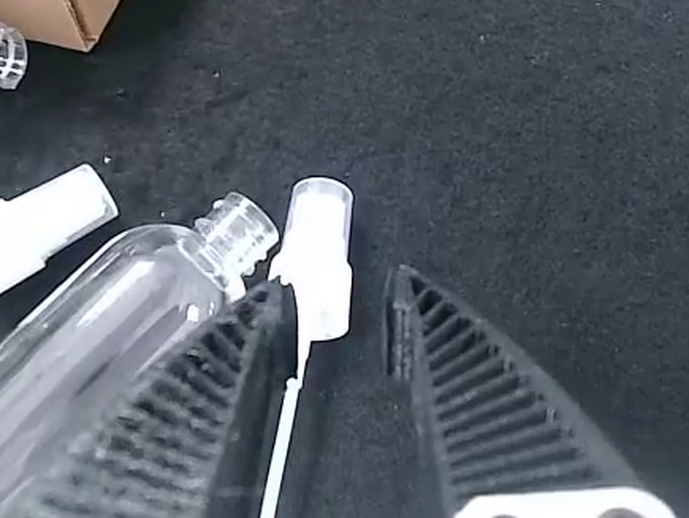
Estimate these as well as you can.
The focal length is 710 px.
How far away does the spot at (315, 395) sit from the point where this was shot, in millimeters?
about 184 mm
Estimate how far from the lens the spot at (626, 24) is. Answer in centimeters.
about 23.3 cm
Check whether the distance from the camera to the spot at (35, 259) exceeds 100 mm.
yes
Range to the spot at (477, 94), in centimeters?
about 22.1 cm
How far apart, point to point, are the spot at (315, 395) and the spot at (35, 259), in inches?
about 3.1 in
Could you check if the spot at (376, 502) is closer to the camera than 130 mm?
no
